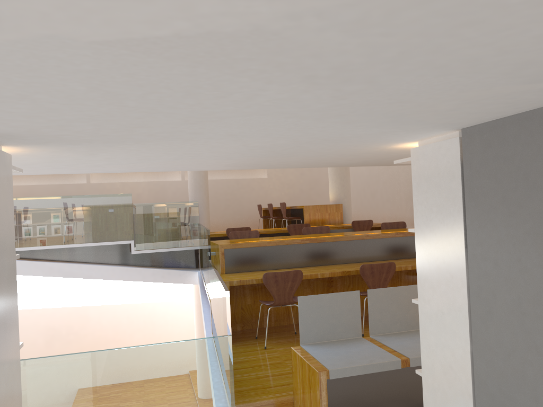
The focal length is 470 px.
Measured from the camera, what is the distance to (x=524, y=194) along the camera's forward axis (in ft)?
4.97

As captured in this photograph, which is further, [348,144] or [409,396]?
[409,396]

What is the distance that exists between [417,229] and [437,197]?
211mm

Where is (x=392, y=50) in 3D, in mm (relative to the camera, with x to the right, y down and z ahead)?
(214, -271, 832)

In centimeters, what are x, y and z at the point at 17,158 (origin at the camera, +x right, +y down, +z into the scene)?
(-110, -20, 204)

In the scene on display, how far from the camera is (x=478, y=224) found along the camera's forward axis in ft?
5.67

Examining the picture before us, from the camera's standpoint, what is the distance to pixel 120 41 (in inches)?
28.6

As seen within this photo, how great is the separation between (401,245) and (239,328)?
7.00 feet

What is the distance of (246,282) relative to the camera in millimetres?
4520

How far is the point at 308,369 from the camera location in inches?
112

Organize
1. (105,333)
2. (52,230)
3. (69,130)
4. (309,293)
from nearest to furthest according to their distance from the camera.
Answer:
(69,130), (309,293), (52,230), (105,333)

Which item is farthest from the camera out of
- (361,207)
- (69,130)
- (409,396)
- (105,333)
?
(361,207)

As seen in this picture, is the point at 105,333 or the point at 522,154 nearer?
the point at 522,154

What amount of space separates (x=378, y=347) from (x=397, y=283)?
256cm

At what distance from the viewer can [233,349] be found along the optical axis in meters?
4.31

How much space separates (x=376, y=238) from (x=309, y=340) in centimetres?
251

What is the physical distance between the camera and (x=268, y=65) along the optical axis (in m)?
0.89

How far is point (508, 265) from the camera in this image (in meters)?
1.59

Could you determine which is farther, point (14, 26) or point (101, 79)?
point (101, 79)

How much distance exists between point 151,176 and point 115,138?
10.3 metres

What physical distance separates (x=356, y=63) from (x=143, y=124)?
75 centimetres

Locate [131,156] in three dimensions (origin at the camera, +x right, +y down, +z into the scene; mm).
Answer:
(-640, -217, 2153)

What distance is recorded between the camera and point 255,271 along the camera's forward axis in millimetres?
5097
